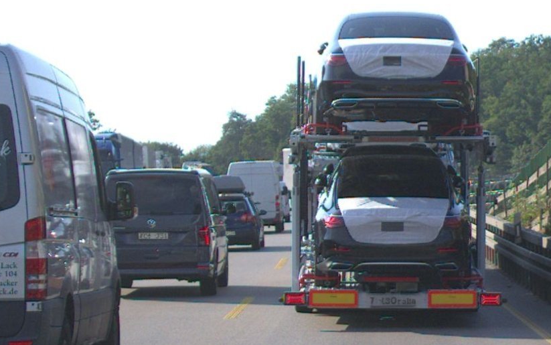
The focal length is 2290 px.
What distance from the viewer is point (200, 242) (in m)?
34.7

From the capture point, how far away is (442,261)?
2591 cm

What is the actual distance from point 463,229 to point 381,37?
237 centimetres

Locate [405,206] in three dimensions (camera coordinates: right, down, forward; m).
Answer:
(1.47, 0.38, 25.98)

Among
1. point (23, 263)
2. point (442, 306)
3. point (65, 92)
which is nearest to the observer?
point (23, 263)

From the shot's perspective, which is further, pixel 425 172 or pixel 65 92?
pixel 425 172

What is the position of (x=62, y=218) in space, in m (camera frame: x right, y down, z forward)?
(-1.47, 0.31, 15.94)

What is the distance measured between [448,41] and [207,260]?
961 centimetres

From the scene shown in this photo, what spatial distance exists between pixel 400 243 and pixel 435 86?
1.82 meters

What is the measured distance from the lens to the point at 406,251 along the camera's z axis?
27.8 m

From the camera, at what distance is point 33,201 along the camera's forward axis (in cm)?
1526

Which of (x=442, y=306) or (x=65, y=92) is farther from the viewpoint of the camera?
(x=442, y=306)

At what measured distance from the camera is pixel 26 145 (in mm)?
15322

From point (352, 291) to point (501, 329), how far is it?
5.78 ft

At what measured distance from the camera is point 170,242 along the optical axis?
34.7 meters

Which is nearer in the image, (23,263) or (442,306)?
(23,263)

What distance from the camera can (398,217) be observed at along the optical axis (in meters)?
25.9

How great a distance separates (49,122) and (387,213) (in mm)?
10512

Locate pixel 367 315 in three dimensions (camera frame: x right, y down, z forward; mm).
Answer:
(1140, 1762, 28540)

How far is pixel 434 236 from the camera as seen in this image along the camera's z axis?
85.2 ft

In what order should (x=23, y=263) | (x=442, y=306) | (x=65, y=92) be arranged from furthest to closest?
1. (x=442, y=306)
2. (x=65, y=92)
3. (x=23, y=263)

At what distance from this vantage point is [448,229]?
25.9m

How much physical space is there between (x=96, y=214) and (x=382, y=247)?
691 centimetres
